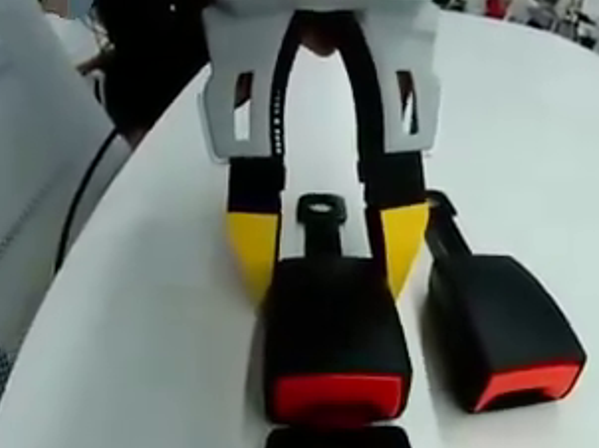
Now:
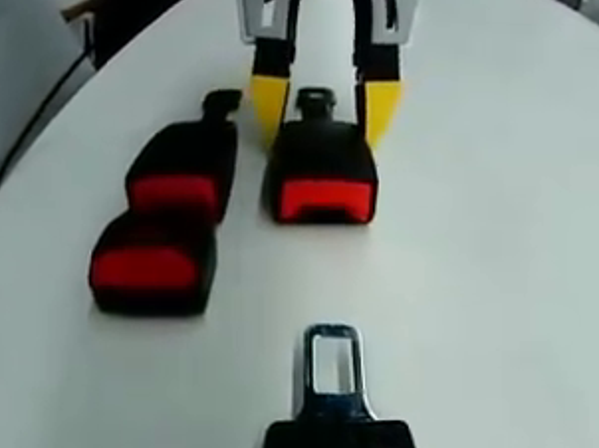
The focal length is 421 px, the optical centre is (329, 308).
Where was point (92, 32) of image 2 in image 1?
[102, 93]
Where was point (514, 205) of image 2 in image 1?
out of view
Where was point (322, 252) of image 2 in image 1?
[511, 439]
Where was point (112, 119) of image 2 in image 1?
[173, 227]
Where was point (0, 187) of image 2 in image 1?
[34, 323]
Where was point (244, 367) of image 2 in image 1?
out of view
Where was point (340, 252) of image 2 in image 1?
[529, 436]
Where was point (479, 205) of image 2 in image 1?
out of view
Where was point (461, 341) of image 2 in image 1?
out of view
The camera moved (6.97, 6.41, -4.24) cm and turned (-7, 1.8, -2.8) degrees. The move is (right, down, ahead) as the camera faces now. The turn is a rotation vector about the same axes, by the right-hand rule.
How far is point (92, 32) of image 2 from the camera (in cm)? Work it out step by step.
Match in image 1: (102, 93)
Lens distortion: too large to triangulate
Depth by eye ≈ 123.8 cm
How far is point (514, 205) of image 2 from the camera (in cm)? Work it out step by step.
Match in image 1: out of view, so can't triangulate
Depth by eye ≈ 24.0 cm
